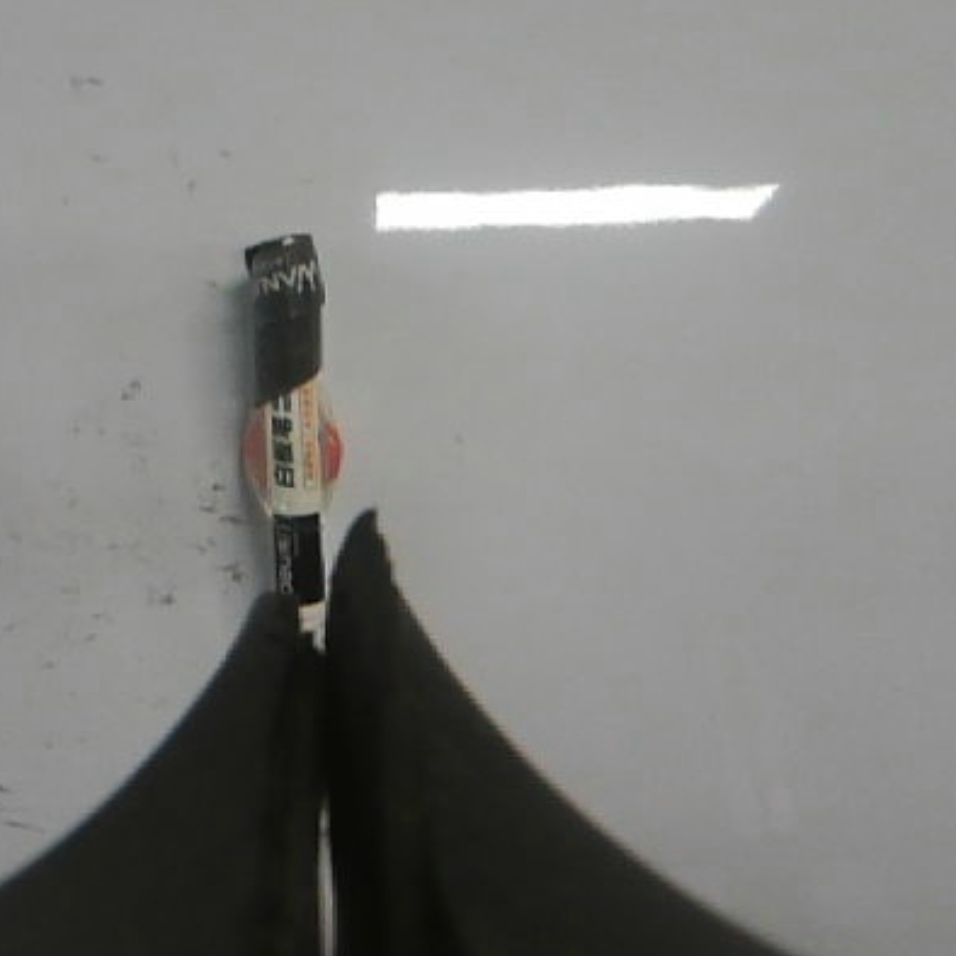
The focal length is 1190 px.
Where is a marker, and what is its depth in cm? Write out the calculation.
Position in the image: (292, 447)
Edge pixels: (246, 435), (338, 435)
Span in the image = 338 - 246 = 92 px
Actual span ≈ 2.8 cm
Depth = focal length × actual span / span in the image = 1190 × 2.8 / 92 = 36.2 cm
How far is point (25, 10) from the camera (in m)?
0.35
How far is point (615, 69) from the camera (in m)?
0.35
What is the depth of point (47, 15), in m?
0.35
